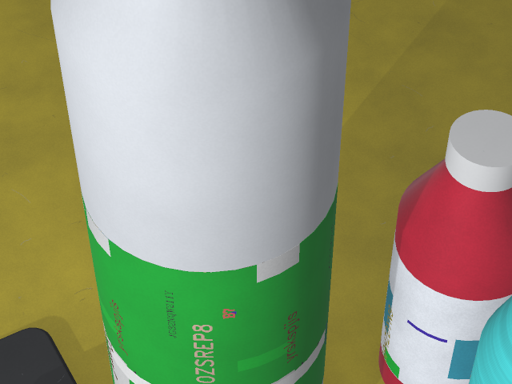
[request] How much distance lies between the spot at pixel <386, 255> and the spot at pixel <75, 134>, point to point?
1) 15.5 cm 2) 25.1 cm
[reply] 2
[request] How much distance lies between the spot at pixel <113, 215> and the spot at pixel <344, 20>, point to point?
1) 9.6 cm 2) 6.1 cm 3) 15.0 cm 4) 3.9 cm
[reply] 1
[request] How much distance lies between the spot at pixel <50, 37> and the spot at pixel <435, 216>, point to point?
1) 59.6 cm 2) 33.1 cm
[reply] 2
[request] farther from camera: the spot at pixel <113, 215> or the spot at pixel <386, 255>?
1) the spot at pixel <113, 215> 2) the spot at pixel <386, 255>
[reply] 2
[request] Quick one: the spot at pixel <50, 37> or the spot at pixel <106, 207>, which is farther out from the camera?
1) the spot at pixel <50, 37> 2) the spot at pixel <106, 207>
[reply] 1
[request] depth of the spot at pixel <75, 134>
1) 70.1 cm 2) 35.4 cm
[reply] 2
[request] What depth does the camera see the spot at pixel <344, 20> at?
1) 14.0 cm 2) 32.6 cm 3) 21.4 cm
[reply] 2
